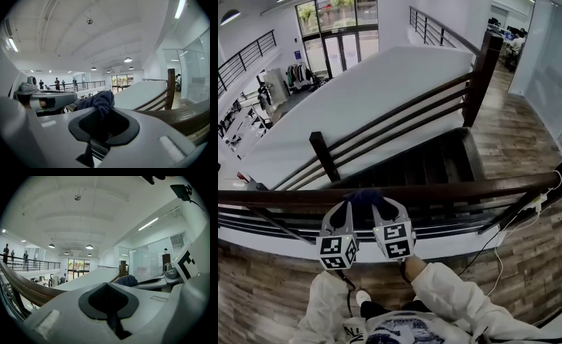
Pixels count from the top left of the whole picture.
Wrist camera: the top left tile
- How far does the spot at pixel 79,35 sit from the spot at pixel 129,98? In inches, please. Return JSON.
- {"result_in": 151.6}
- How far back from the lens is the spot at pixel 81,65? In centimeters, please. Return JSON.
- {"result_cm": 506.6}
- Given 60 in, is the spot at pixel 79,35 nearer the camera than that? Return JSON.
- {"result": false}
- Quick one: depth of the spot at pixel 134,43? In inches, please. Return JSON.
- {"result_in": 107.3}
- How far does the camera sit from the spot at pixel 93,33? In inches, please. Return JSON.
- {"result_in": 84.9}
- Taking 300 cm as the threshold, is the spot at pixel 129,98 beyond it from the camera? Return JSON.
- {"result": false}
